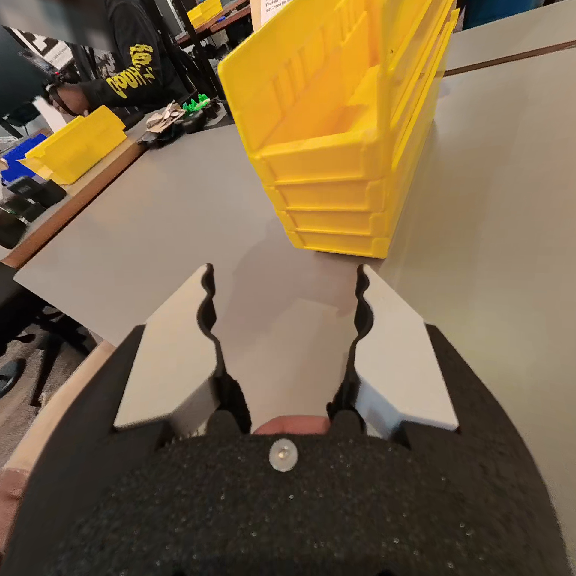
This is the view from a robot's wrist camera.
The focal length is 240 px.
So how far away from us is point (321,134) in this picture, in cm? 25.8 cm
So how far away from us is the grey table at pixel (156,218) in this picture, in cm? 49.1 cm
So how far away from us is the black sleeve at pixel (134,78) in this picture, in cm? 98.8 cm
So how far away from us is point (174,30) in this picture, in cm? 196.2 cm
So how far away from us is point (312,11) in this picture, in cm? 20.6 cm
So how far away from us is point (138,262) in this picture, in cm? 41.8 cm
